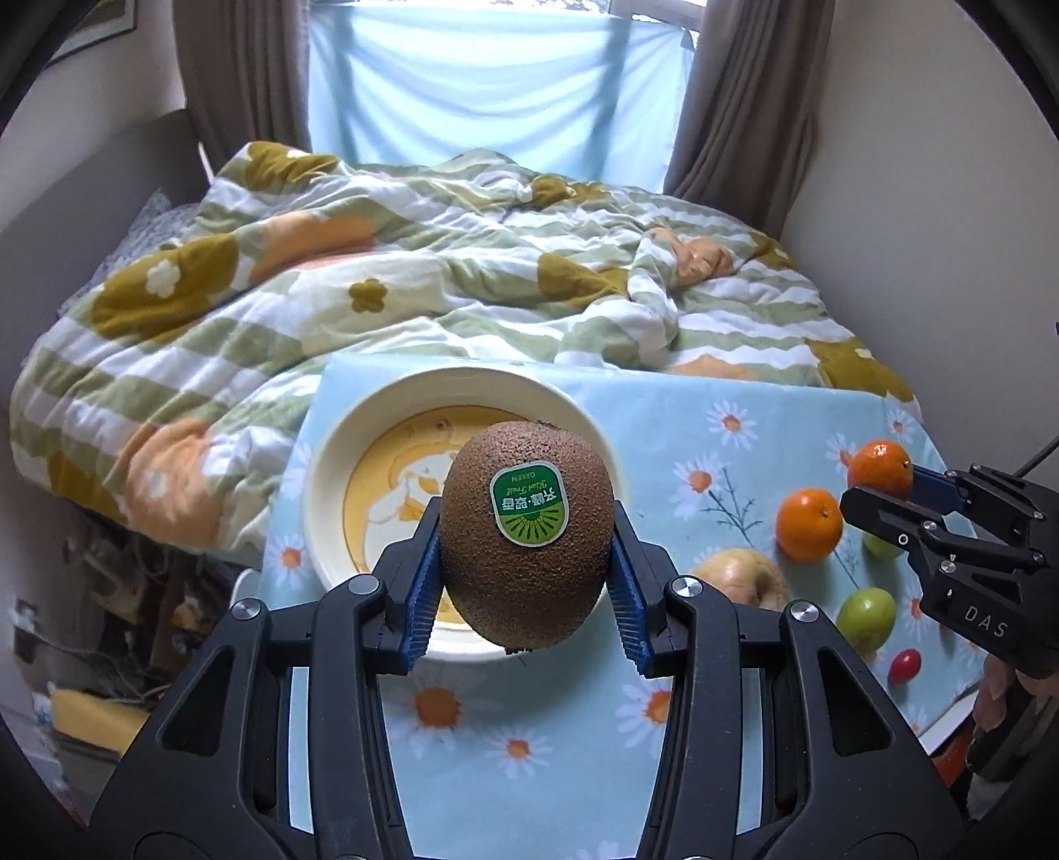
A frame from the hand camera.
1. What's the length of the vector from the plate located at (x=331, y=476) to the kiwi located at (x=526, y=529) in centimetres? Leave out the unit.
19.4
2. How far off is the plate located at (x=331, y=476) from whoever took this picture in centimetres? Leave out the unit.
24.0
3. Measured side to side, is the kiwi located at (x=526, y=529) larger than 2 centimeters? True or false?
True.
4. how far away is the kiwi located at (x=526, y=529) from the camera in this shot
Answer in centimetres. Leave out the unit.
9.4
